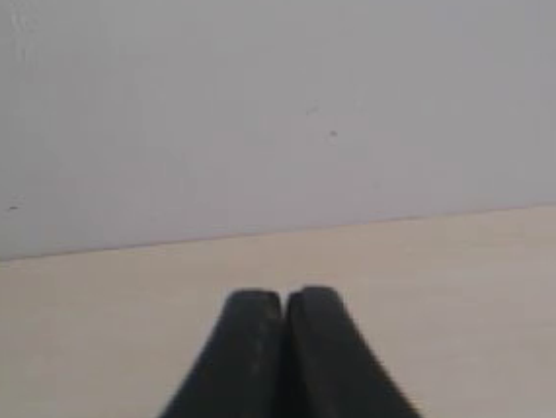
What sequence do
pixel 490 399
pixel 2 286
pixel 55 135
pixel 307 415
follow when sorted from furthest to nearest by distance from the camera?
pixel 2 286, pixel 55 135, pixel 490 399, pixel 307 415

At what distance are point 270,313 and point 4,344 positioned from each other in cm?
54.3

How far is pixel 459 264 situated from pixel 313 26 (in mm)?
193

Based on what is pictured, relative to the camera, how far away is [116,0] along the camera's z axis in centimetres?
56.0

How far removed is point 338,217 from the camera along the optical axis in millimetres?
692

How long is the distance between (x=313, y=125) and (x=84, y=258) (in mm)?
186

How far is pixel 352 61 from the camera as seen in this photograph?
0.605 metres

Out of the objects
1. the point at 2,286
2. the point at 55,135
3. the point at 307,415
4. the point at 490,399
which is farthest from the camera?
the point at 2,286

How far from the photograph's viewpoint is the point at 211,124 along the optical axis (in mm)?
626

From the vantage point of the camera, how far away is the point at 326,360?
9.8cm

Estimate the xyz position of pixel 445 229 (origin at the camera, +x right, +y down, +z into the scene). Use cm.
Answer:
(11.8, 1.4, 68.5)

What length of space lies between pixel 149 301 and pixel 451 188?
224 mm

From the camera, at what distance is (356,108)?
630 millimetres

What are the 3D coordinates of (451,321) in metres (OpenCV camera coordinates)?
(0.109, 0.069, 0.619)

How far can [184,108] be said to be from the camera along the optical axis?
0.616m

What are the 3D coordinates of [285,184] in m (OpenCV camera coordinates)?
(0.005, -0.017, 0.667)

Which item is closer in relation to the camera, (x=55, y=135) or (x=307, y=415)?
(x=307, y=415)

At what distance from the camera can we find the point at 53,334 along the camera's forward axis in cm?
62.4

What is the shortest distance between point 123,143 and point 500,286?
0.864ft

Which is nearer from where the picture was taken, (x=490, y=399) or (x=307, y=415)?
(x=307, y=415)

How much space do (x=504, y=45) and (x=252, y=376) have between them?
21.57 inches

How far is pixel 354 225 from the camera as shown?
0.694 meters
